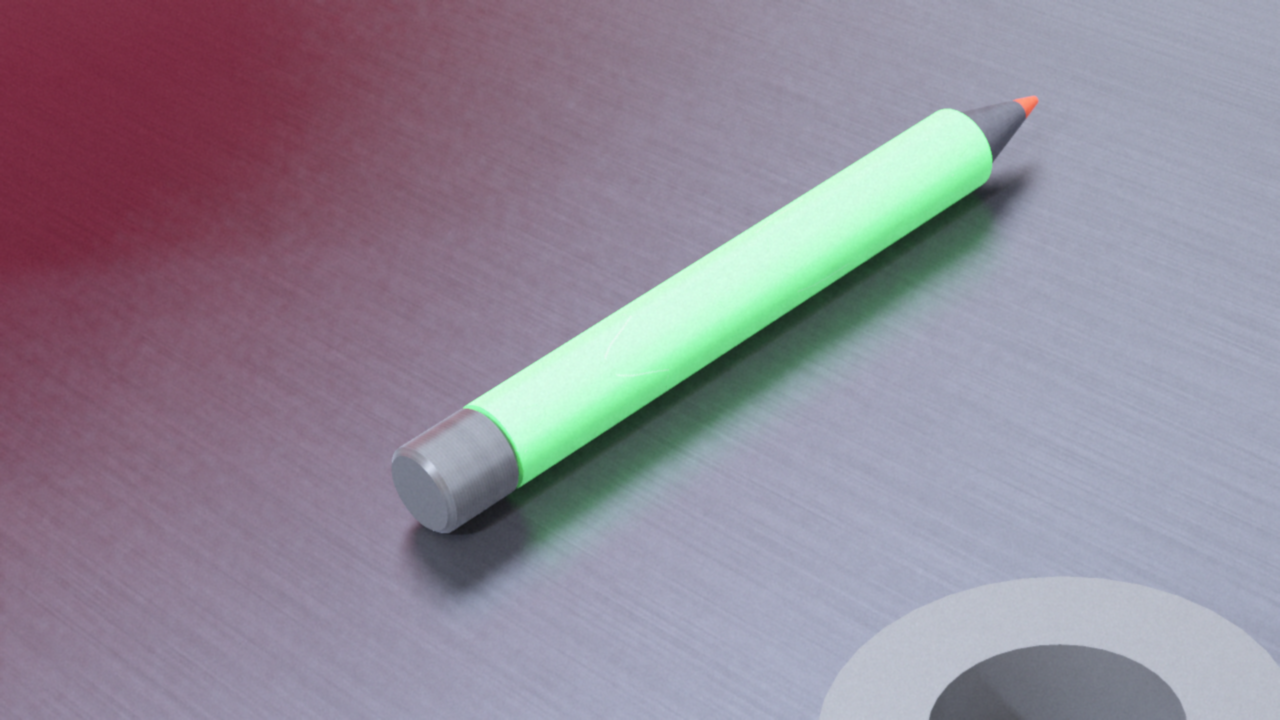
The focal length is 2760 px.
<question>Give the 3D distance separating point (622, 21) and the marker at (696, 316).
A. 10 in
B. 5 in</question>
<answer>B. 5 in</answer>
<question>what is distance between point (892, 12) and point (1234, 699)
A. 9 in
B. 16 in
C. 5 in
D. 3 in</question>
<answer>A. 9 in</answer>
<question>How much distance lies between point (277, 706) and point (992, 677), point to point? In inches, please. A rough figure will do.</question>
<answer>4 in</answer>
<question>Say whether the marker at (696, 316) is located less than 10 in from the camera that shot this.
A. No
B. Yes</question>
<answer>A. No</answer>
